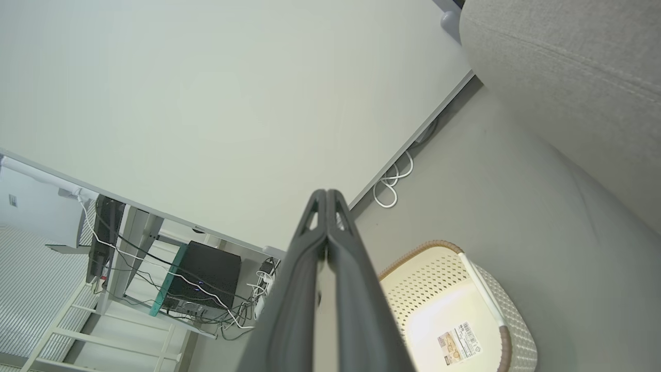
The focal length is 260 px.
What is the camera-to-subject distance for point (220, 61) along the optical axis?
608 millimetres

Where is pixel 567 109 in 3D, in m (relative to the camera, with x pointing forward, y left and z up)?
(0.215, -0.215, 0.068)

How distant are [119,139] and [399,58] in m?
0.806

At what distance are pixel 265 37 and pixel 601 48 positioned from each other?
597 mm

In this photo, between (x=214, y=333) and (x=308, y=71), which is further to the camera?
(x=214, y=333)

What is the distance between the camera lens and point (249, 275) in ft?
6.154

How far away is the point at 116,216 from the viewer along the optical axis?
1033 millimetres

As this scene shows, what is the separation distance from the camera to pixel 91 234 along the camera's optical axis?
1165 millimetres

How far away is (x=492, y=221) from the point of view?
53.4 cm

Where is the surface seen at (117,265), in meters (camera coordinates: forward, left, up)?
(1.189, 1.018, -0.394)

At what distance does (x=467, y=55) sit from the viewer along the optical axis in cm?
40.2

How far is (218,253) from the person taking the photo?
6.997 ft

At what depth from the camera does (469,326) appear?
471 millimetres

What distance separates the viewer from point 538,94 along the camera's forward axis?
0.814ft

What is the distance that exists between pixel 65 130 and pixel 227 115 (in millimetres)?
460

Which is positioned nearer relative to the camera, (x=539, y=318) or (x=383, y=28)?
(x=539, y=318)

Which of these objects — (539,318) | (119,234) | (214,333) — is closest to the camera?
(539,318)

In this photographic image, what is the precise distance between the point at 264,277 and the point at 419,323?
40.47 inches

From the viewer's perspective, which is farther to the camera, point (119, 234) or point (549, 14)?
point (119, 234)

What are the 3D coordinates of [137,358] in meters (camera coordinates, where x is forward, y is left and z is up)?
(2.228, 1.756, -1.604)

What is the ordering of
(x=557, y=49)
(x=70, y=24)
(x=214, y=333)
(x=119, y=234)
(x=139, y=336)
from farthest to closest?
1. (x=139, y=336)
2. (x=214, y=333)
3. (x=119, y=234)
4. (x=70, y=24)
5. (x=557, y=49)

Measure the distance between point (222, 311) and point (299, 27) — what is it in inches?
74.23

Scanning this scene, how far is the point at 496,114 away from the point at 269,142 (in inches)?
24.49
